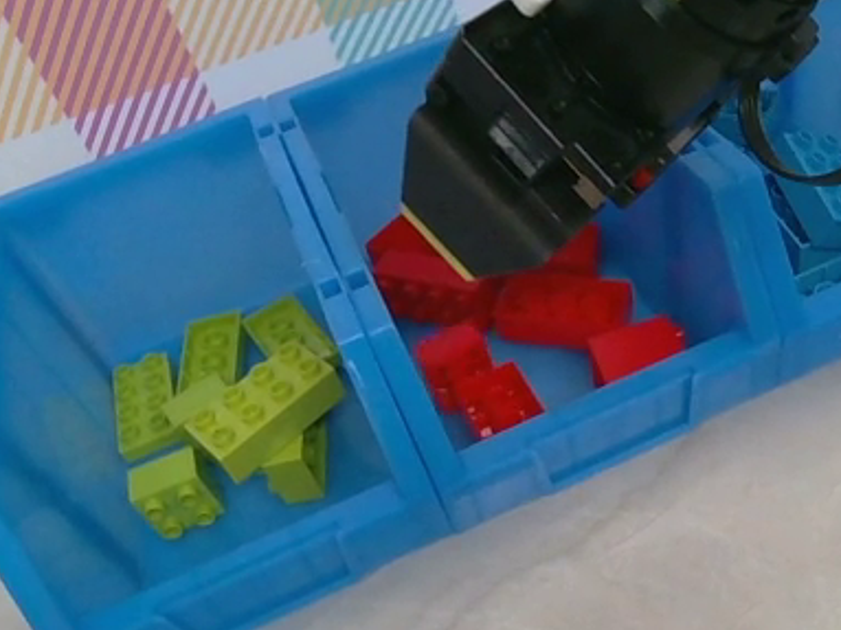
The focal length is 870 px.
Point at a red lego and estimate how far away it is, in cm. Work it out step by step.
Location: (622, 352)
Edge pixels: (593, 363), (680, 326)
Size in the image = √((680 - 593)² + (363 - 326)²) = 95 px
Physical size ≈ 4.3 cm
Depth = focal length · physical size / size in the image = 870 · 4.3 / 95 = 39.4 cm
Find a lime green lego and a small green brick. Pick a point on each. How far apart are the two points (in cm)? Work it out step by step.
Lime green lego: at (172, 495), depth ≈ 38.7 cm
Small green brick: at (295, 387), depth ≈ 37.9 cm
Offset in the image plane ≈ 7.5 cm
Depth offset = 38.7 - 37.9 = 0.8 cm
Distance = √(offset in the image plane² + depth offset²) = √(7.5² + 0.8²) = 7.5 cm
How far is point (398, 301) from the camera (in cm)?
46.2
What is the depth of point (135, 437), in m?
0.435
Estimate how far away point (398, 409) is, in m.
0.318
